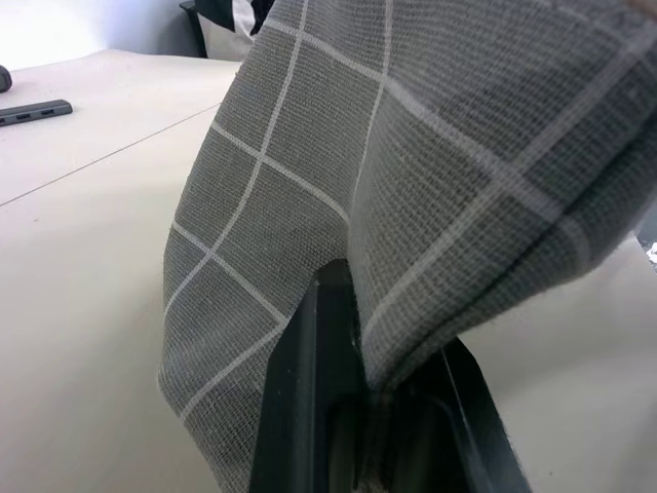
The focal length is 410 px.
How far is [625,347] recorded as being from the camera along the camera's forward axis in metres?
0.16

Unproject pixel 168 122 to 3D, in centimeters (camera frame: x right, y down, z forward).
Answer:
(-15.8, -12.5, 40.3)

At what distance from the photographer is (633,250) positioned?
0.741ft

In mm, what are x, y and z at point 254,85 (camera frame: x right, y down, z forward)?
(-19, -44, 108)

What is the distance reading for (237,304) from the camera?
10.2 cm

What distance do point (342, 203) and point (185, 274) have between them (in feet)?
0.17

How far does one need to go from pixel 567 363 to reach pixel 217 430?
137 millimetres

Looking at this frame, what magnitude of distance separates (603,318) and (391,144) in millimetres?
168

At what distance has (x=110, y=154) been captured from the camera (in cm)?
33.1

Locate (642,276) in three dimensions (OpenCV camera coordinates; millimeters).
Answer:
(162, 15, 205)

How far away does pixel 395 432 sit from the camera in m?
0.06

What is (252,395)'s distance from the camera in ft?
0.28

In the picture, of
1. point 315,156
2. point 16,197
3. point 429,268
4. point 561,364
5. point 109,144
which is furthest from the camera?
point 109,144

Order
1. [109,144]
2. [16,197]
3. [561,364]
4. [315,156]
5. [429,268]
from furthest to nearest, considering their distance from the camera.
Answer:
[109,144], [16,197], [561,364], [315,156], [429,268]

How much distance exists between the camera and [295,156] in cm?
10.2

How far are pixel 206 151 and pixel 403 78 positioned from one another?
0.07 metres

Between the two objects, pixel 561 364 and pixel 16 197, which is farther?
pixel 16 197

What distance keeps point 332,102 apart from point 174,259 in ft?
0.21

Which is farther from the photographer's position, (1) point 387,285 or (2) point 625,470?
(2) point 625,470

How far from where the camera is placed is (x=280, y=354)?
0.06 m

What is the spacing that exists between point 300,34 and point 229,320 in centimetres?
7.4

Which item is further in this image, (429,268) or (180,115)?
(180,115)

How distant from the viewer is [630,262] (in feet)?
0.71
